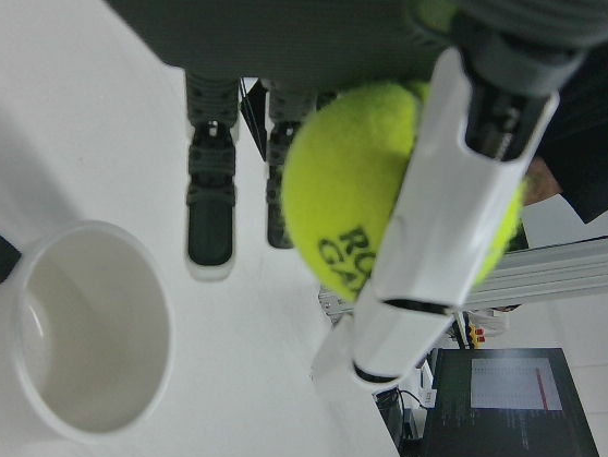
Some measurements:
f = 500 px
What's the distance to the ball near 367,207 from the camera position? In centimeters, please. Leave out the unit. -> 10.1
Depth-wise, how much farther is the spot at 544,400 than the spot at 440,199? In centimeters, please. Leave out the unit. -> 92.2
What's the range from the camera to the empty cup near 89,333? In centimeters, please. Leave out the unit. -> 26.9
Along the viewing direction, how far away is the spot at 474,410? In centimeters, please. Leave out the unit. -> 99.5
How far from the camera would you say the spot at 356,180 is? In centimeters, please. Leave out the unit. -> 10.0
